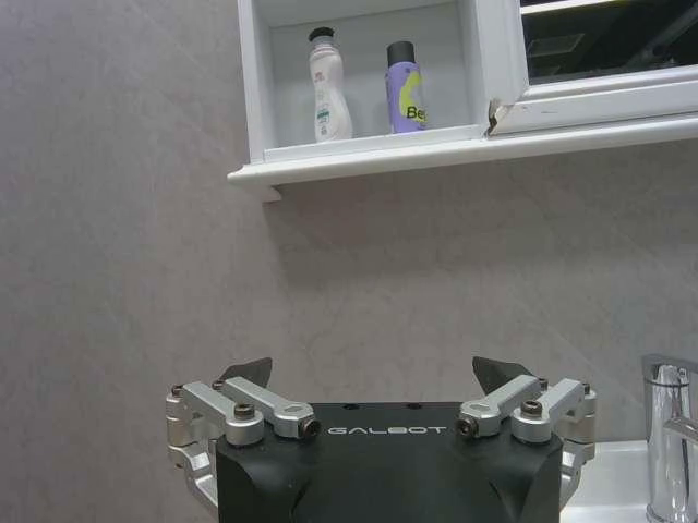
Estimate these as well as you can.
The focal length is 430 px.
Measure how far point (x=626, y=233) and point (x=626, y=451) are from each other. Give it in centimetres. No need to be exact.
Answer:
~27 cm
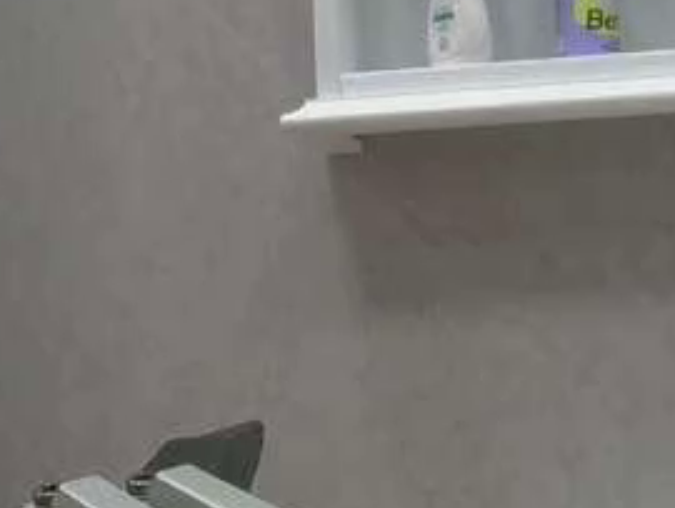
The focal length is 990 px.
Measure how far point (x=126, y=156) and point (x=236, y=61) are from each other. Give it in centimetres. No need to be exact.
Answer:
~12 cm
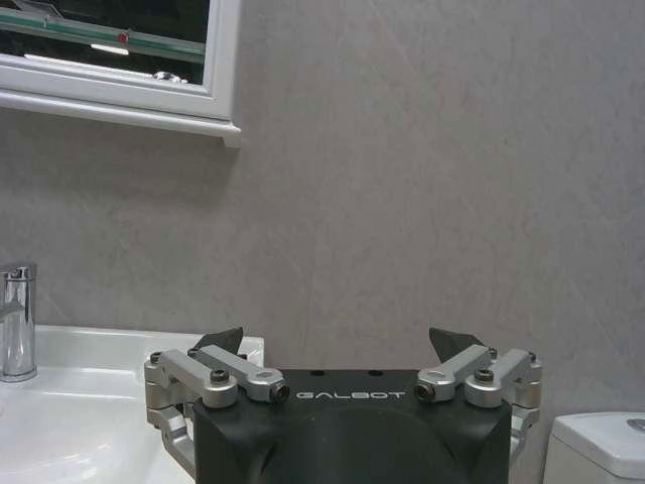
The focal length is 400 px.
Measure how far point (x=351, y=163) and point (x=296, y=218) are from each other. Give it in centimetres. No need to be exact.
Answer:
~15 cm
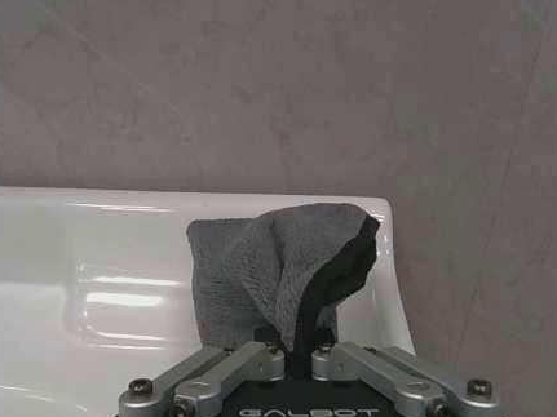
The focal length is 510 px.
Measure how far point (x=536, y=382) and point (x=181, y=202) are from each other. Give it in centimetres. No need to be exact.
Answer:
~34 cm
